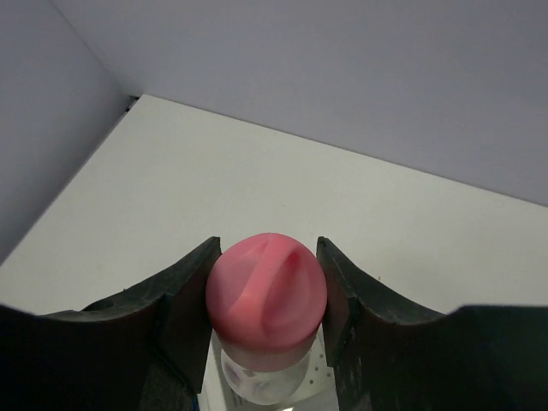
[request] From the camera's viewpoint, is point [233, 124] closer in than point [224, 225]?
[reply] no
[request] What's the camera depth reading for point [53, 209] in cm? Number only.
[reply] 51.7
[request] In three-dimensional space, how far apart are point [161, 292] and point [66, 93] in cm? Number only.
[reply] 59.1
[request] Need depth of point [179, 289] from the camera. In cm, please. Number only.
[reply] 8.9
[request] Out of point [161, 292] and point [66, 93], which one is the farther away?
[reply] point [66, 93]
[request] how far is it point [179, 289] to point [158, 336]
In cm, please. Number only.
[reply] 1.6
[request] What distance separates point [158, 336] from the camera in cm? Number only.
[reply] 7.4
